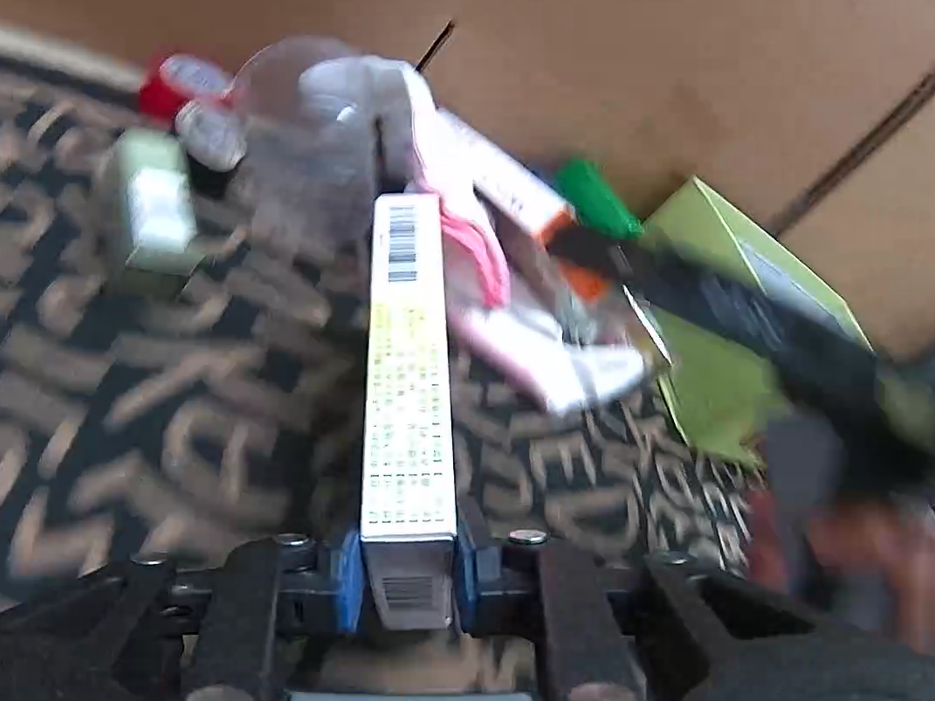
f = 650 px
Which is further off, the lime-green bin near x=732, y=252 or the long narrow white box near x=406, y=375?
The lime-green bin is further.

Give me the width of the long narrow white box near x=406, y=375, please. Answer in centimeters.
My estimate is 1.9 centimeters.

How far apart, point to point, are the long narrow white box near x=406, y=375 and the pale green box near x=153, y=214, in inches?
The distance is about 3.8 inches.

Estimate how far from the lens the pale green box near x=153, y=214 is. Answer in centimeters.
It's about 18.2 centimeters away.

